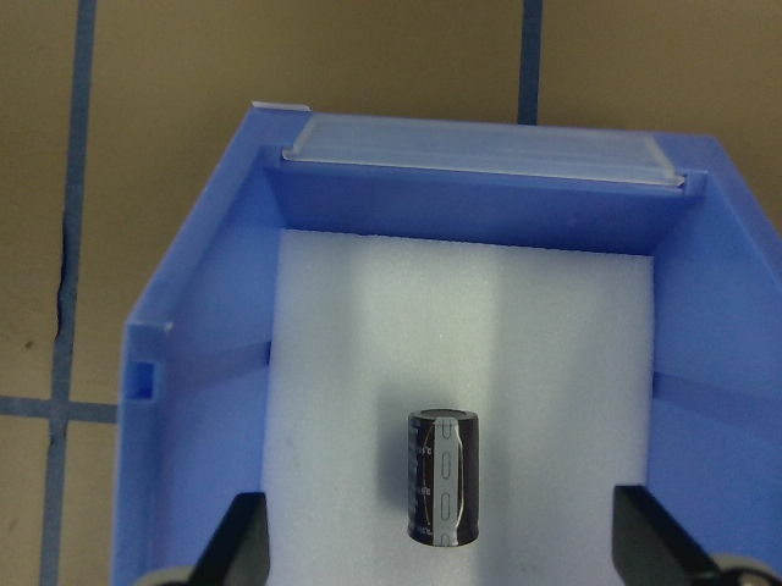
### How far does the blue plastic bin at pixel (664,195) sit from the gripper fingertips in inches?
approximately 6.1 in

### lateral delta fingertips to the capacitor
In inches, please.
right 0.3 in

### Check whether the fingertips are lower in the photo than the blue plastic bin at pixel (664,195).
yes

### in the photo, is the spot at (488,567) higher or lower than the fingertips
lower

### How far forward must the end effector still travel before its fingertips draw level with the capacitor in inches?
approximately 3.0 in

